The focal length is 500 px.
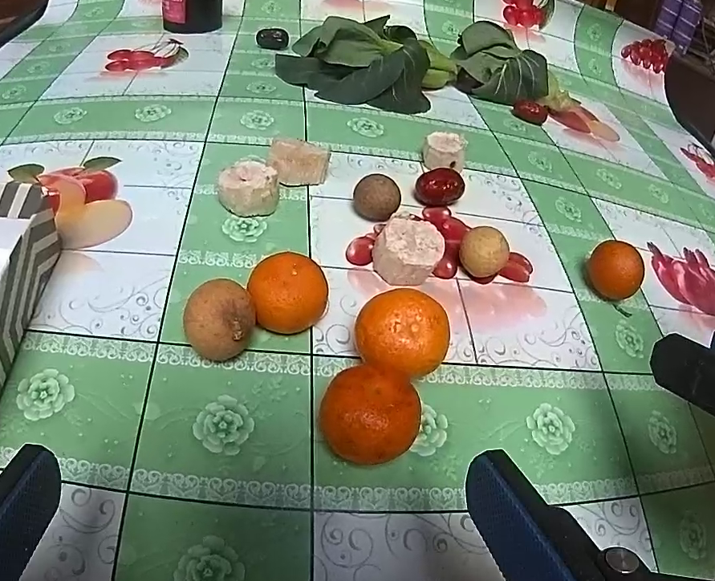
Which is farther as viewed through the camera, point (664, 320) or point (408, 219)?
point (664, 320)

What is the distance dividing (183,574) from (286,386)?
0.246 ft

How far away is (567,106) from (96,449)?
0.428m

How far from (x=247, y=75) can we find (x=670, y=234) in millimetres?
332

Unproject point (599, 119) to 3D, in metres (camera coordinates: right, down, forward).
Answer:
(0.246, -0.169, 0.430)

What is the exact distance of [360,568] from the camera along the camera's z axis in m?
0.132

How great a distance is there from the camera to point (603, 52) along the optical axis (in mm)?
517

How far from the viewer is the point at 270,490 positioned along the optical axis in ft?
0.472

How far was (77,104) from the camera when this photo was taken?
0.917ft

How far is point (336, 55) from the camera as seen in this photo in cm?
32.9

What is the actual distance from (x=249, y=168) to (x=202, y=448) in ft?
0.442

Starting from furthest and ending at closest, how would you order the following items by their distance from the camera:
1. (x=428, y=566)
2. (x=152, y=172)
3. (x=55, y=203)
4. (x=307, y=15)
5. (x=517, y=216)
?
(x=307, y=15)
(x=517, y=216)
(x=152, y=172)
(x=55, y=203)
(x=428, y=566)

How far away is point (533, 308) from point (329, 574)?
5.93 inches

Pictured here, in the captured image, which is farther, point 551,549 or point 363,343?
point 363,343

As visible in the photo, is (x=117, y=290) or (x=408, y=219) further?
(x=408, y=219)

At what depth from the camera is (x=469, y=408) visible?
0.181m

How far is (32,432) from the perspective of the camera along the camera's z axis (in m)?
0.135

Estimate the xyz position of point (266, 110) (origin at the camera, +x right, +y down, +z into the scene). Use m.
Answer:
(-0.054, -0.116, 0.298)

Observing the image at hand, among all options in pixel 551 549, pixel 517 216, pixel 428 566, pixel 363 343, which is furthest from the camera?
pixel 517 216

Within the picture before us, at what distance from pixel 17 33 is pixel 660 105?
2.512 ft

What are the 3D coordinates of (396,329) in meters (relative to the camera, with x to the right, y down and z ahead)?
(0.013, 0.013, 0.163)

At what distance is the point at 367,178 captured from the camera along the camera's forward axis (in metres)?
0.232

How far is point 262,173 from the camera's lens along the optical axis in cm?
22.5
